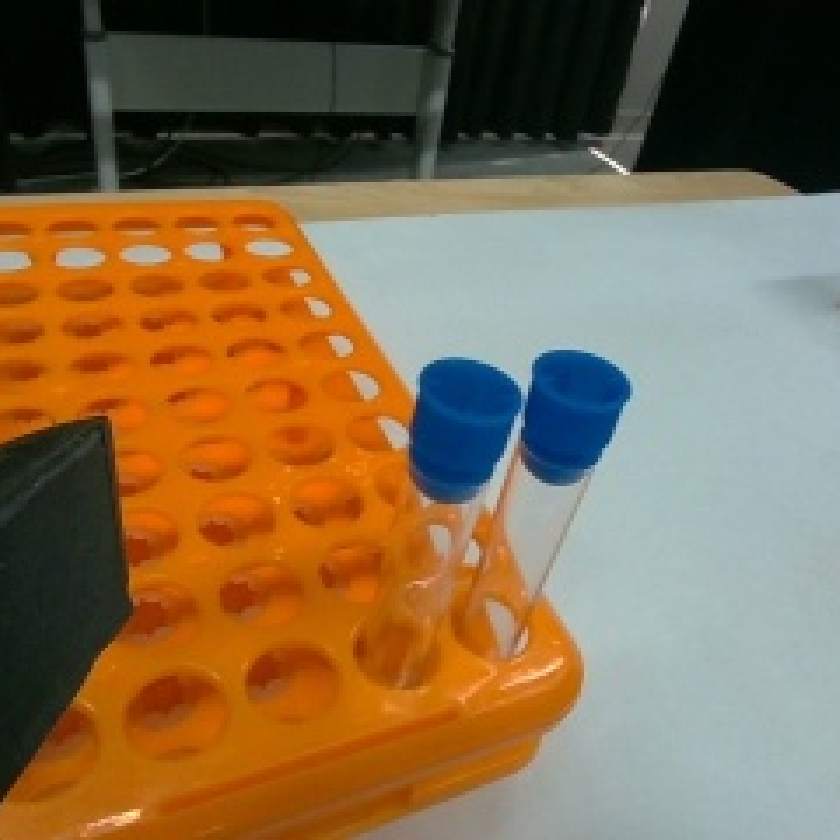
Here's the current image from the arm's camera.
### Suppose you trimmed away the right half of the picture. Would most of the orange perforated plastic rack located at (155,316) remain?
yes

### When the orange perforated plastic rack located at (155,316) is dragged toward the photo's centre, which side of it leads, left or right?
right

